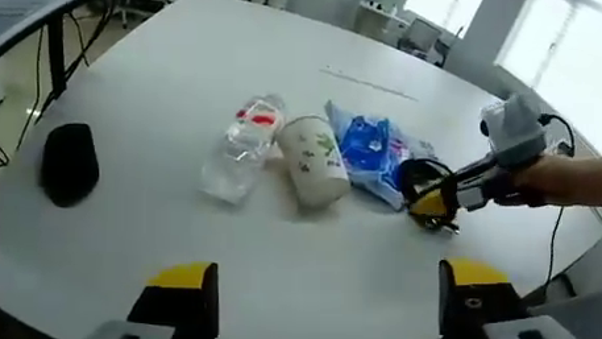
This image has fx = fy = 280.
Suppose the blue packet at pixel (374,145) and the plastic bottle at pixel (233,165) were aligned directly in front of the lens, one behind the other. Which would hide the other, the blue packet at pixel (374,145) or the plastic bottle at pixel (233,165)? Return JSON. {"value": "the plastic bottle"}
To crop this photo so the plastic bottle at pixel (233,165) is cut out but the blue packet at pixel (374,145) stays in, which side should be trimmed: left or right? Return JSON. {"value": "left"}
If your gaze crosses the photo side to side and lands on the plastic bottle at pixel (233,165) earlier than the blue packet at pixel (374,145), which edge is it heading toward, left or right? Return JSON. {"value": "right"}
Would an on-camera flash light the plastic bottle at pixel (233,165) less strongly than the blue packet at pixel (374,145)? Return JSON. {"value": "no"}
